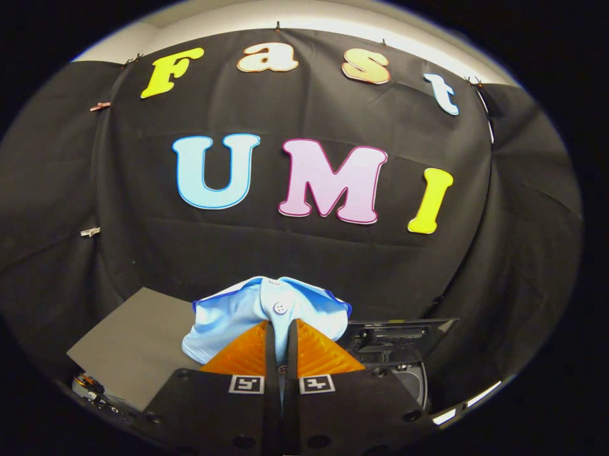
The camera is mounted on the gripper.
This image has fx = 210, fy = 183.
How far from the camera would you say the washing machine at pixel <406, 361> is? Approx. 18.1 inches.
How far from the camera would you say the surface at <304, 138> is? Approx. 28.8 inches.
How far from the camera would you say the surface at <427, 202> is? Approx. 31.6 inches.
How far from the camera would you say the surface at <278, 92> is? Approx. 26.0 inches.
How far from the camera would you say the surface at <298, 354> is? Approx. 3.5 inches.
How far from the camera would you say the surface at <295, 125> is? Approx. 28.1 inches.
